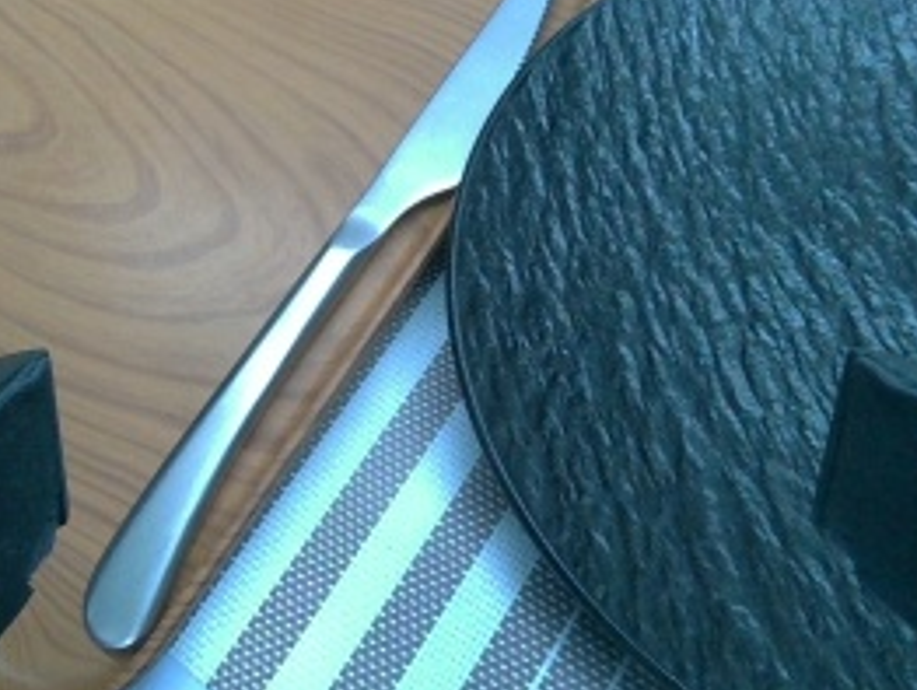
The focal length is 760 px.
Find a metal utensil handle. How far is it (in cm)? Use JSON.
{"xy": [127, 586], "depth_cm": 16.5}
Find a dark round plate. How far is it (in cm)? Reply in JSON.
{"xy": [785, 180], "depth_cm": 18.1}
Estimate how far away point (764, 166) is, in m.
0.18
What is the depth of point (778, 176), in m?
0.18
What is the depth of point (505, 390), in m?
0.16
